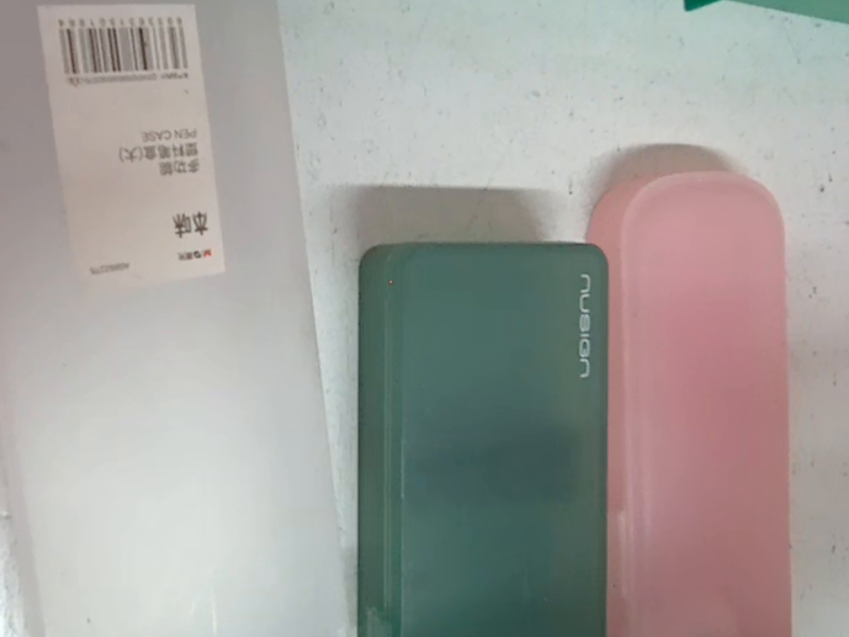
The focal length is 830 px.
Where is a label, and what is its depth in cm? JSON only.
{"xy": [120, 53], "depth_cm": 17.0}
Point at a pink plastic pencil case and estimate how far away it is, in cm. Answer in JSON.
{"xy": [686, 233], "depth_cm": 26.1}
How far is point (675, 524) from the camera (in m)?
0.262
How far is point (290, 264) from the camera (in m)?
0.190
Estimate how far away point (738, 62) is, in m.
0.292
